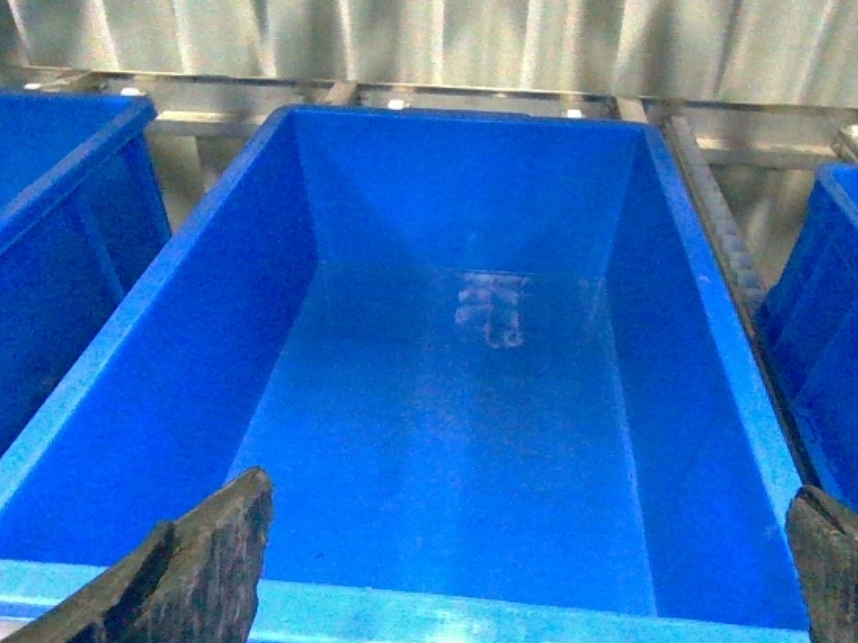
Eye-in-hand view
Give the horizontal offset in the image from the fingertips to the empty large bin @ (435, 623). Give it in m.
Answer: 0.019 m to the left
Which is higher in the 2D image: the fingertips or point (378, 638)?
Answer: the fingertips
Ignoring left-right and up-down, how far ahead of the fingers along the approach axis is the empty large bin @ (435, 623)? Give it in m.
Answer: about 0.062 m
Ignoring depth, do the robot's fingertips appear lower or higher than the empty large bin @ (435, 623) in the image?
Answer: higher
